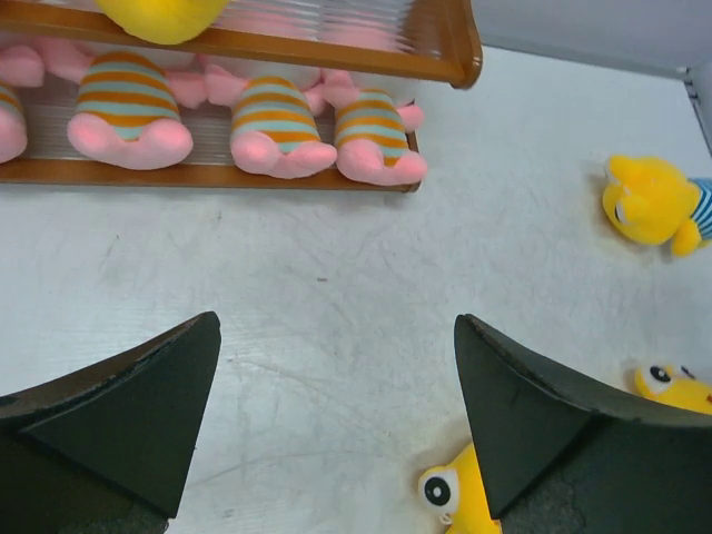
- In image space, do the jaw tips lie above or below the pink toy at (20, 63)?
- below
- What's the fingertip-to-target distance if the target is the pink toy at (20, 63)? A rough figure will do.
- 370 mm
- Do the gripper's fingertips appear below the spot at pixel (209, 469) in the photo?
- no
